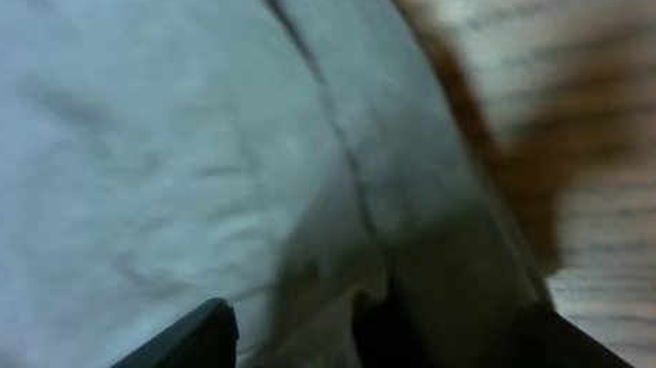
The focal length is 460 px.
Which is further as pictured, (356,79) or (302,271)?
(302,271)

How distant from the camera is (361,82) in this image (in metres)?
0.138

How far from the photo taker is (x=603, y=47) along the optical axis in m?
0.107

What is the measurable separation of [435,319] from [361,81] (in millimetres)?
77

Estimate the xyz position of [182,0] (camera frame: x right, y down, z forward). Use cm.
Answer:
(-4.8, -6.1, 15.5)

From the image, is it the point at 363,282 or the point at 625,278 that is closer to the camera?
the point at 625,278

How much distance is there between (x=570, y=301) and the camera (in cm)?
13.2

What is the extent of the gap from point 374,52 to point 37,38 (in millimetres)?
141

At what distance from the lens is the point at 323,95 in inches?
5.67

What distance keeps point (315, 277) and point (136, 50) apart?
104 millimetres

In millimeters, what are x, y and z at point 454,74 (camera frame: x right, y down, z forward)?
(36, -31, 125)

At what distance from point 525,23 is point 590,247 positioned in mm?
65

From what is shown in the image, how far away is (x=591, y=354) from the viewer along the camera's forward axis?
66 mm

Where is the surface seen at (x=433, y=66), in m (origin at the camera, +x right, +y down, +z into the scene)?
(0.030, -0.033, 0.127)

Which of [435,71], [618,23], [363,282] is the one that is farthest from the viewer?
[363,282]

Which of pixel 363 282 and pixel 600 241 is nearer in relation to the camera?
pixel 600 241

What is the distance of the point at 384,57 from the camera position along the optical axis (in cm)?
13.2

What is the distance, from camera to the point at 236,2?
0.146 metres

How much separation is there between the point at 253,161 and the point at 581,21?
11.0 centimetres

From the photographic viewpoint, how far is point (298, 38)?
0.464 feet

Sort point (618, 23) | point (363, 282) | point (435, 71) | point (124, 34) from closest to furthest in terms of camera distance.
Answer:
point (618, 23) < point (435, 71) < point (363, 282) < point (124, 34)

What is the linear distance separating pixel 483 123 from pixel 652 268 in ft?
0.201

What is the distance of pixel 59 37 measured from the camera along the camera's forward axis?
183 millimetres
